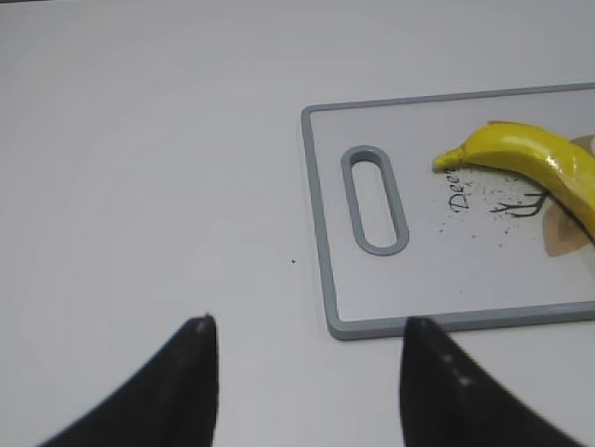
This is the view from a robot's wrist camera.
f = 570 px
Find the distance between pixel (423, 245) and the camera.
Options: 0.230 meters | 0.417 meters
0.417 meters

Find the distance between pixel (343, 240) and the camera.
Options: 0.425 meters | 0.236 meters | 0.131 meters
0.425 meters

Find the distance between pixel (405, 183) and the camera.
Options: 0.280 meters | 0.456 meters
0.456 meters

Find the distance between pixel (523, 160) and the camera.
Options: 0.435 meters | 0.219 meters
0.435 meters

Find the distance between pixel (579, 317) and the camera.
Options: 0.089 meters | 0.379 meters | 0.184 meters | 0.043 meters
0.379 meters

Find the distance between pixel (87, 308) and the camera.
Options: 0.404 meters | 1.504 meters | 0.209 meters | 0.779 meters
0.404 meters

